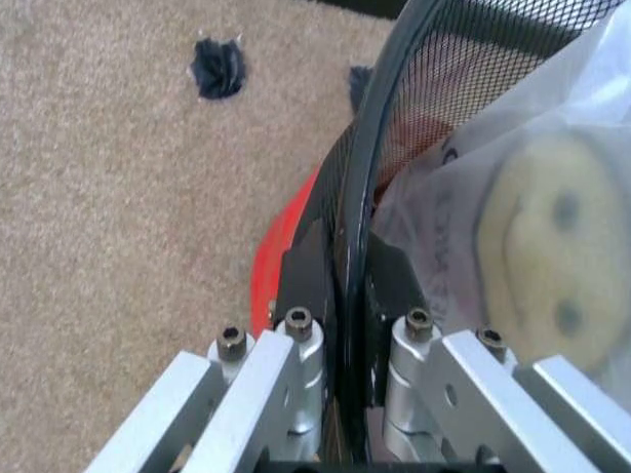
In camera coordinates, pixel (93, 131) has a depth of 31 cm.
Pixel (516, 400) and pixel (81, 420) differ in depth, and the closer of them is pixel (516, 400).
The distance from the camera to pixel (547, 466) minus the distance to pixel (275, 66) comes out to -34 cm.
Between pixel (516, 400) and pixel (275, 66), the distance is 38 cm.
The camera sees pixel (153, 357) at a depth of 31 cm.
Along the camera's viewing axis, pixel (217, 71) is 37 cm out.
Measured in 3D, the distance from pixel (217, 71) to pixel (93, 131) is 13 cm.
